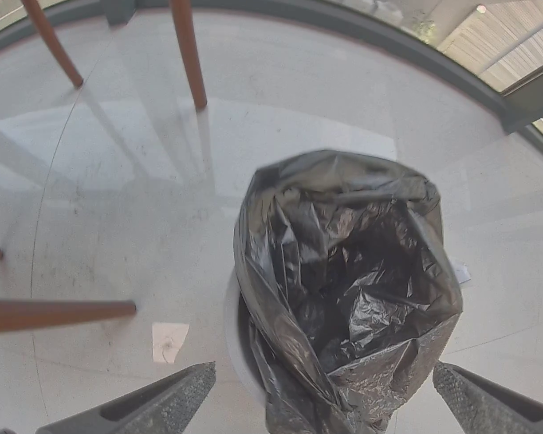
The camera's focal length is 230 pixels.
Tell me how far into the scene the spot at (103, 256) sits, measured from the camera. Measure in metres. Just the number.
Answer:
0.383
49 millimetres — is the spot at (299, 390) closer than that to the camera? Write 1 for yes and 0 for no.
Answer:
0
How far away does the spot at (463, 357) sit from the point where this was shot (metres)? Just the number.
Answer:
0.411
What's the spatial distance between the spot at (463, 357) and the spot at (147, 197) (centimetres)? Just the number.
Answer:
84.9
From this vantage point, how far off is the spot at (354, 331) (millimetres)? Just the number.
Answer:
209
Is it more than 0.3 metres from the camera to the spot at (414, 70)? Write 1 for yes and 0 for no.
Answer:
1
